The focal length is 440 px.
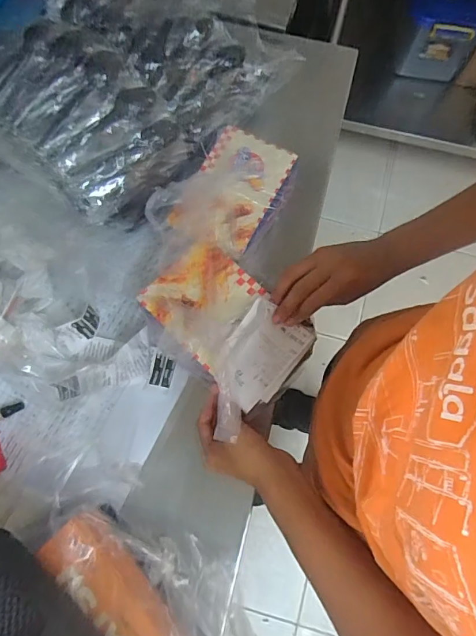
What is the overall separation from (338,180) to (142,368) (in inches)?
48.38

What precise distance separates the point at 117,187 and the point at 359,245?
299 millimetres

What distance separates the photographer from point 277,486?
0.389m

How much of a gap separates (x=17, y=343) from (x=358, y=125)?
119.6 cm

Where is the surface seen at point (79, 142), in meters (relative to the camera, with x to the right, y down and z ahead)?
(-0.188, -0.208, 0.517)

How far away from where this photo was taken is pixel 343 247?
0.480 meters

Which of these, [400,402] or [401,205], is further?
[401,205]

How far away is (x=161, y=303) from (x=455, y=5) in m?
1.436

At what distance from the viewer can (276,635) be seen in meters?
1.138

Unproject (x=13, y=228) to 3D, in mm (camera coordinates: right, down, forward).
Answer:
(-275, -110, 531)

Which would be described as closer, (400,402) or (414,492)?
(414,492)

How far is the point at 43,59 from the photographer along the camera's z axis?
1.724 ft

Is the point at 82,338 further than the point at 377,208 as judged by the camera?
No

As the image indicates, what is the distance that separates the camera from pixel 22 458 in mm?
535

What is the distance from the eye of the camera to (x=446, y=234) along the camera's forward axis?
0.451m

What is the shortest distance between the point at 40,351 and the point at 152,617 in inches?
12.53

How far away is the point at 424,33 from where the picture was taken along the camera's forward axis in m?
1.241

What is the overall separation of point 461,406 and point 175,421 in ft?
1.529

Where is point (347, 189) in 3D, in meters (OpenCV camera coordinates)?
(0.389, -0.458, 1.565)

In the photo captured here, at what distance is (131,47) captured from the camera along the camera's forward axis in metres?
0.560

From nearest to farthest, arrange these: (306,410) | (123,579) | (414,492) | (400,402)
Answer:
(414,492), (400,402), (123,579), (306,410)

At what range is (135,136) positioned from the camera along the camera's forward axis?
52.4cm

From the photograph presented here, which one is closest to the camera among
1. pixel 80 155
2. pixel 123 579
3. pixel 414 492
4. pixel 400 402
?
pixel 414 492
